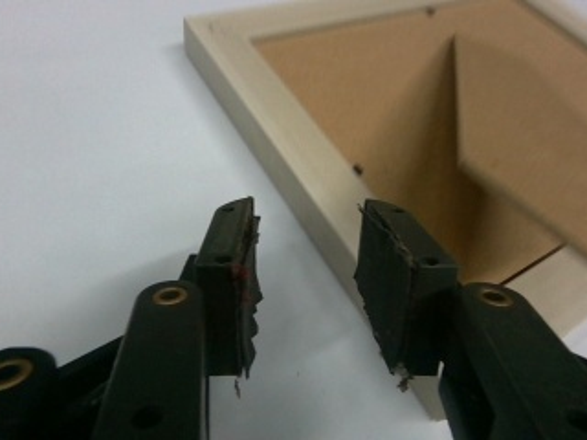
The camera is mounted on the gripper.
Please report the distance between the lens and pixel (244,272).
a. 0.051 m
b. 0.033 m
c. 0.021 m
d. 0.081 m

d

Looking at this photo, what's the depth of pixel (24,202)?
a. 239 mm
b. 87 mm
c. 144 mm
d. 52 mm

c

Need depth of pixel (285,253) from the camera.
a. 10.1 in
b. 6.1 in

b

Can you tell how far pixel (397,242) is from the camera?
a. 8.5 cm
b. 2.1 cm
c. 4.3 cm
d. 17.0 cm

a

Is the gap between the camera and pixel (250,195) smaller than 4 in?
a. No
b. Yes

a

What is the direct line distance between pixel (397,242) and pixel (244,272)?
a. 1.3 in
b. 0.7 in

a

